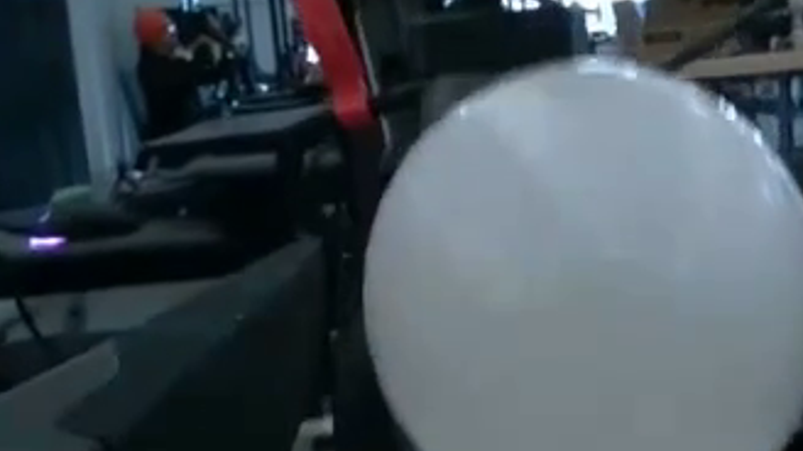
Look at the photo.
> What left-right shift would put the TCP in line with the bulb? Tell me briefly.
Probably 0.3 centimetres right.
